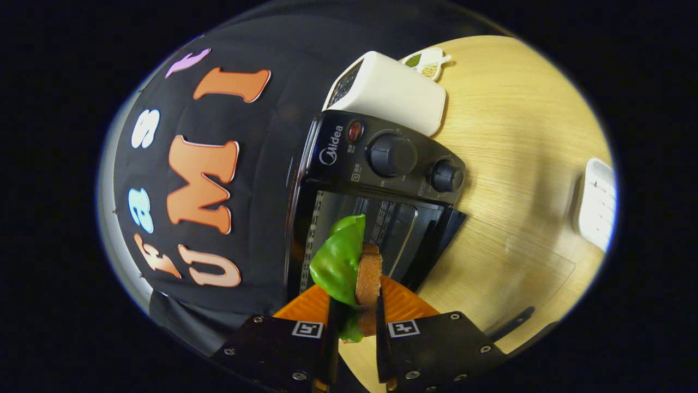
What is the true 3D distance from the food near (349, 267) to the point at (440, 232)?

roughly 13.5 cm

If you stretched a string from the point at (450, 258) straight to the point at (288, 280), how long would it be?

approx 19.0 cm

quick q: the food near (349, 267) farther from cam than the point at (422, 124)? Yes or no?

no

